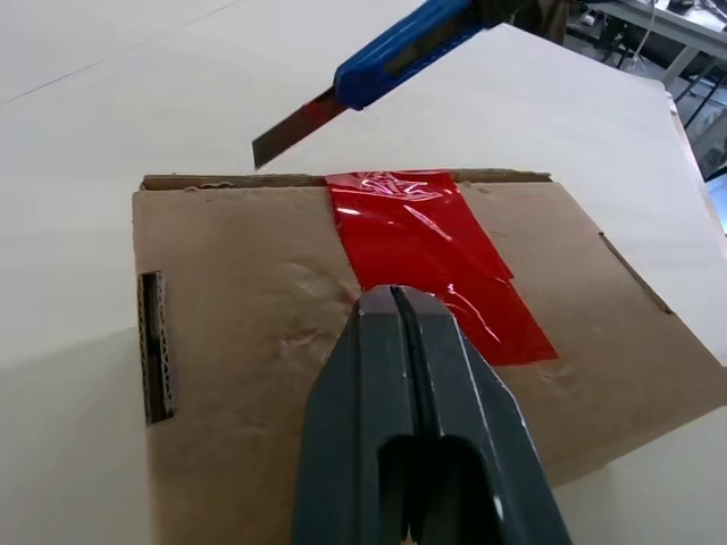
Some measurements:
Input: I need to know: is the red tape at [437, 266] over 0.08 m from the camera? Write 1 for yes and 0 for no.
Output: 1
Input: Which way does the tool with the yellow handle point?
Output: The handle is blue, not yellow; it points down and left.
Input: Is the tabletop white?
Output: Yes, it's white.
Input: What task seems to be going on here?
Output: A taped cardboard box seems to be getting cut open with a utility knife.
